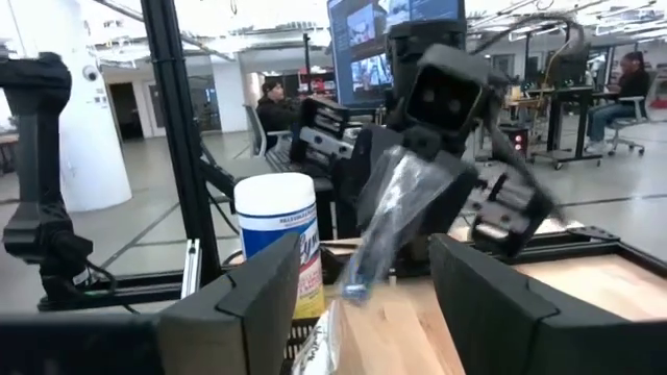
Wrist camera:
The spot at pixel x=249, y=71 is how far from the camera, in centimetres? ~508.4 cm
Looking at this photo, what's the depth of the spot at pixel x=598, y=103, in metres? ~4.698 m
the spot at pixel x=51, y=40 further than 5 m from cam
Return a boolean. false
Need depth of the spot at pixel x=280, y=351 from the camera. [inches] ~3.3 in
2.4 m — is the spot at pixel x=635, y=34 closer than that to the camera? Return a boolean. false
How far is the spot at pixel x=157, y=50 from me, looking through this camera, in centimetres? ~46.5 cm
